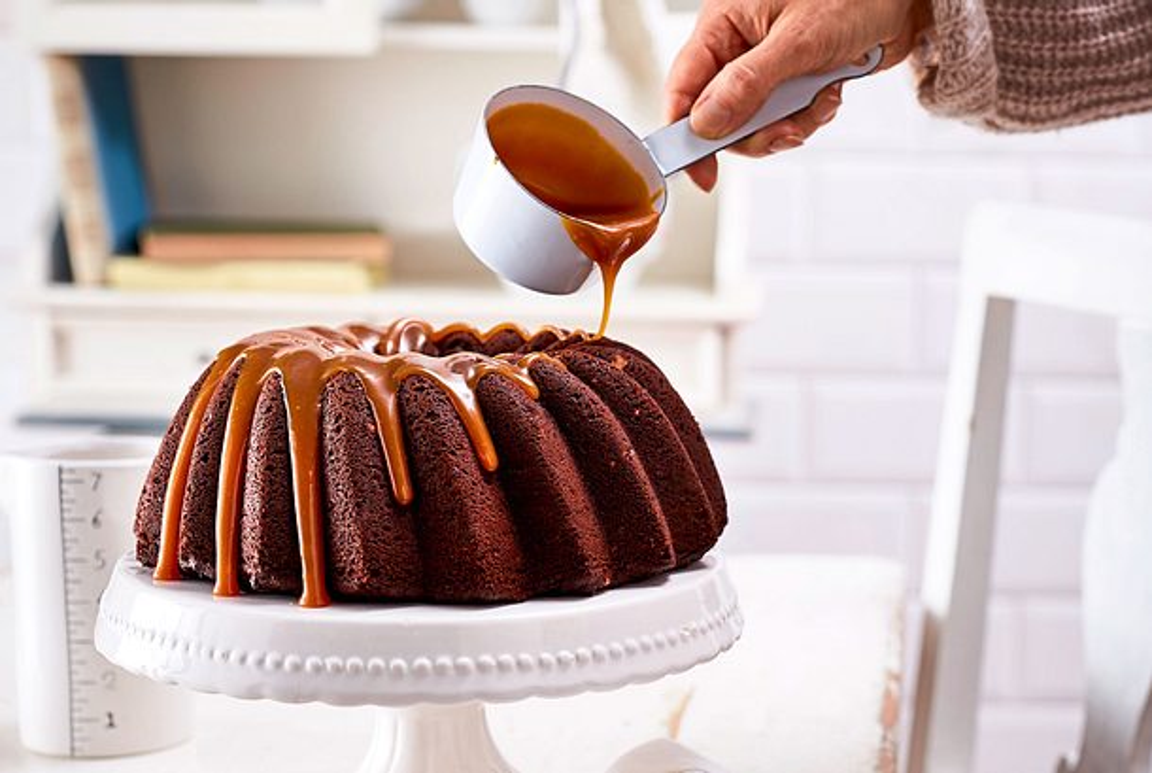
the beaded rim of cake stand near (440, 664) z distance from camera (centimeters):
104.2
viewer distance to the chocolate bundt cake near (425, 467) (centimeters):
110.6
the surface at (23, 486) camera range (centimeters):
119.3
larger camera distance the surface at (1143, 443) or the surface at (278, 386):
surface at (1143, 443)
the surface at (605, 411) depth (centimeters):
114.4
